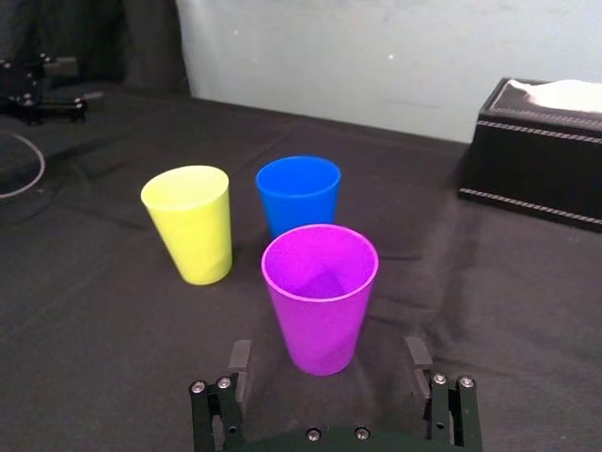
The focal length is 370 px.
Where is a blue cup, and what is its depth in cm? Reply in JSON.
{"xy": [297, 187], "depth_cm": 32.3}
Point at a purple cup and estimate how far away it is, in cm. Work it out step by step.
Position in the image: (318, 267)
Endpoints: (292, 359), (331, 224)
Size in the image = sqrt((331 - 292)^2 + (359 - 224)^2) = 141 px
Physical size ≈ 9.1 cm
Distance = focal length * physical size / size in the image = 370 * 9.1 / 141 = 23.9 cm
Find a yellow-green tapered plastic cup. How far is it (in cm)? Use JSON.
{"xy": [198, 207], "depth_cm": 25.1}
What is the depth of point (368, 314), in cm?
27.9
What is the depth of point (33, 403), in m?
0.232
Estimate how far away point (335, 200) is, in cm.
28.2
